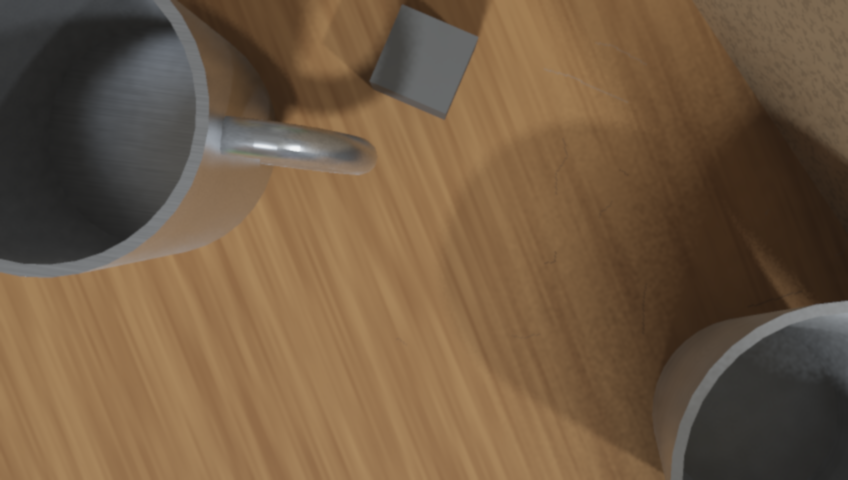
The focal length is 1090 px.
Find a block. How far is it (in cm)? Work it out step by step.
Location: (423, 62)
Edge pixels: (406, 102), (440, 21)
Size in the image = √((440 - 406)² + (102 - 21)²) = 88 px
Actual size ≈ 2.7 cm
Distance from the camera = focal length × actual size / size in the image = 1090 × 2.7 / 88 = 33.4 cm
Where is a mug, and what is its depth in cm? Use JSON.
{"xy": [134, 134], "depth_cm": 35.8}
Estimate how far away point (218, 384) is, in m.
0.36
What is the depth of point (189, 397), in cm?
36.5
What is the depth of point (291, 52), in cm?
36.0
